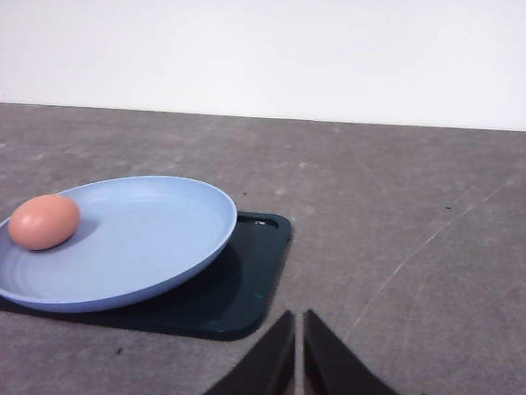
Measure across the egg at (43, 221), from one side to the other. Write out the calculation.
True size ≈ 4.5 cm
Edges: (35, 197), (52, 247)
Size in pixels = √((52 - 35)² + (247 - 197)²) = 53 px
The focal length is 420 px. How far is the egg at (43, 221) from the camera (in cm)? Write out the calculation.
Distance from the camera = focal length · true size / size in pixels = 420 · 4.5 / 53 = 35.7 cm
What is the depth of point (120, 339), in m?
0.288
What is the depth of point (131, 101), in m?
0.750
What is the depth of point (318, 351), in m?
0.095
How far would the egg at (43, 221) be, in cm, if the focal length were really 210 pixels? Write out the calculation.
Distance from the camera = focal length · true size / size in pixels = 210 · 4.5 / 53 = 17.8 cm
